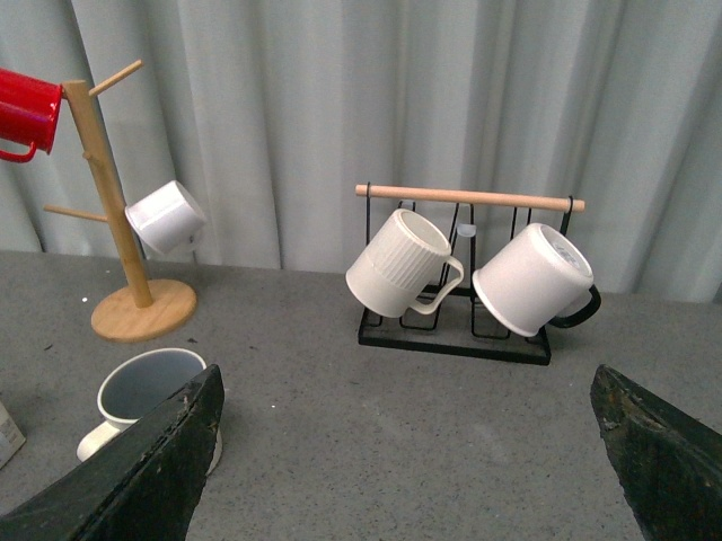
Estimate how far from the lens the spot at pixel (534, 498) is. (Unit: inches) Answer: From the lens, the spot at pixel (534, 498) is about 14.8in away.
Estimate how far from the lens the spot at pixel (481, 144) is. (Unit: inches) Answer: From the lens, the spot at pixel (481, 144) is about 23.2in away.
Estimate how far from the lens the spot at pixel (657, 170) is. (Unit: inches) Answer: From the lens, the spot at pixel (657, 170) is about 22.2in away.
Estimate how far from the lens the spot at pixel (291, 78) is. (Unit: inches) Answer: From the lens, the spot at pixel (291, 78) is about 22.0in away.
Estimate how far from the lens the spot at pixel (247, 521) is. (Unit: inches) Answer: From the lens, the spot at pixel (247, 521) is about 14.1in away.
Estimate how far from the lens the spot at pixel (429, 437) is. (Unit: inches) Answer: From the lens, the spot at pixel (429, 437) is about 16.9in away.
